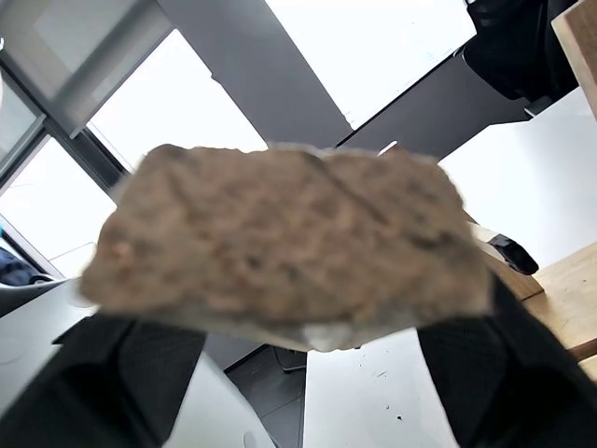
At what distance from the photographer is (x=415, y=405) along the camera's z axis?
0.305 metres

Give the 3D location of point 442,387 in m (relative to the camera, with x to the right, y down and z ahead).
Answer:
(0.035, 0.037, 0.071)

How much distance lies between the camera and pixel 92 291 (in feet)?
0.185

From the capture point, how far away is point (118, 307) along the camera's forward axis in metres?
0.055

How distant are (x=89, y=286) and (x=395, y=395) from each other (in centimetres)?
35.6

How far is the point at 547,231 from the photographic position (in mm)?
382

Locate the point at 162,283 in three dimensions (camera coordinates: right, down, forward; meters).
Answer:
(-0.027, 0.009, 0.055)

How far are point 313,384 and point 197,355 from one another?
0.406 metres

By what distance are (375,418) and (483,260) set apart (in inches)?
13.07

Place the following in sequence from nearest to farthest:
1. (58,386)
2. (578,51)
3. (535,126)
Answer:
(58,386), (578,51), (535,126)

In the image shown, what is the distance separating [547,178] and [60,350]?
0.639 m

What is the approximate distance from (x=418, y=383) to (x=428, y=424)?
4.8 centimetres

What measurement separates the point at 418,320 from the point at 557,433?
2.8 centimetres

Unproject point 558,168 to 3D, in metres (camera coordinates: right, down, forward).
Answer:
(0.439, -0.120, 0.482)

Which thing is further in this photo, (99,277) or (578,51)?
(578,51)

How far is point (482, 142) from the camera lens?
0.797 m

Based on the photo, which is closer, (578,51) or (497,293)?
(497,293)

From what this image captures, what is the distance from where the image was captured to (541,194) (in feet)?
1.486

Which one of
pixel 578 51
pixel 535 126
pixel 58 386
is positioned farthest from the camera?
pixel 535 126

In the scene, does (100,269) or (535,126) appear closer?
(100,269)

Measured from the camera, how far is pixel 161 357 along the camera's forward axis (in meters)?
0.062

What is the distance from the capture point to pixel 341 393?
1.259 feet

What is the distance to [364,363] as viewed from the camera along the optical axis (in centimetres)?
40.1
